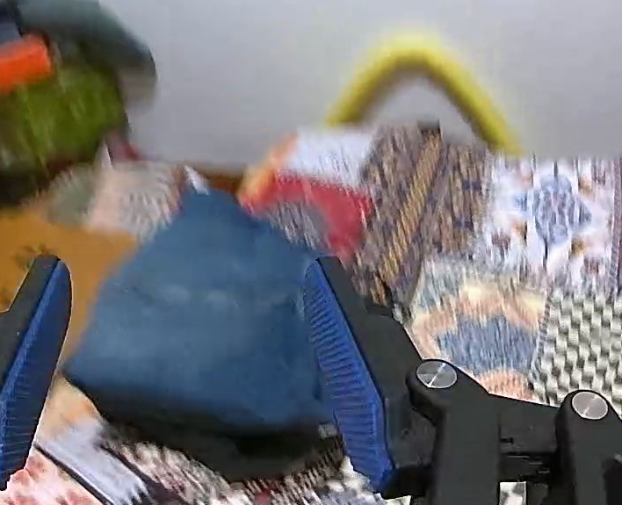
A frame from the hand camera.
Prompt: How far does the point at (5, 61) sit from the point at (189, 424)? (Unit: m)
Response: 1.250 m

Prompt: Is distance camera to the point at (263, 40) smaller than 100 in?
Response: Yes

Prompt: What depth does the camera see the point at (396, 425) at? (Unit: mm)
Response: 79 mm

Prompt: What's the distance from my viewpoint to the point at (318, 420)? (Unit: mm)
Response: 423 mm

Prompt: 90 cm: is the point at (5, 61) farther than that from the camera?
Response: Yes

